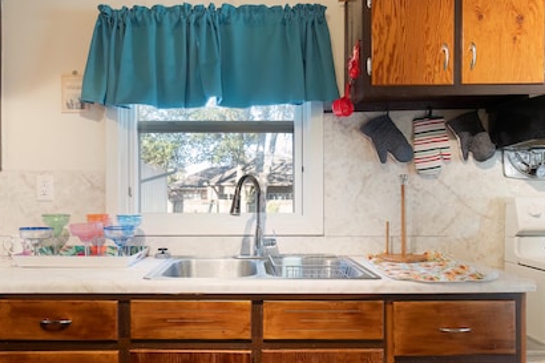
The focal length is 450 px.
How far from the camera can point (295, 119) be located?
7.39 ft

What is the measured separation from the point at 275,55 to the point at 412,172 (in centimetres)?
86

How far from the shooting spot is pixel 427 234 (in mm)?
2231

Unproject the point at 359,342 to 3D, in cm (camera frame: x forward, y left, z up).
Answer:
(152, -29, -55)

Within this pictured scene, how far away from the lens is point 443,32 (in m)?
1.92

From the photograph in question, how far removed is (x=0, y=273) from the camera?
1.62 meters

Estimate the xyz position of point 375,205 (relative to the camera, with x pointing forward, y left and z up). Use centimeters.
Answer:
(222, -50, -12)

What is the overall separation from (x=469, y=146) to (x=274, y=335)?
1.35m

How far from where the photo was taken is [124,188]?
2.15m

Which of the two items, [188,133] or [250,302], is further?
[188,133]

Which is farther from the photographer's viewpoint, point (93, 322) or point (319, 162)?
point (319, 162)

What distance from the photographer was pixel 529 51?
1929 millimetres

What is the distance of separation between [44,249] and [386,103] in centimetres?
164

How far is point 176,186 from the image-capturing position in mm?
2231

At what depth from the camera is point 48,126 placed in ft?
7.08

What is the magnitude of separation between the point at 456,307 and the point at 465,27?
1.13 meters

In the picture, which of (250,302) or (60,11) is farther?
(60,11)

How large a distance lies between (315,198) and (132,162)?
3.00 ft

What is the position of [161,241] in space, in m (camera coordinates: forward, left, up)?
(2.15, 0.54, -0.29)

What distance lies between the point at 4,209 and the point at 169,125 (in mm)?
905

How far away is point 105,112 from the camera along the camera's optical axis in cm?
217
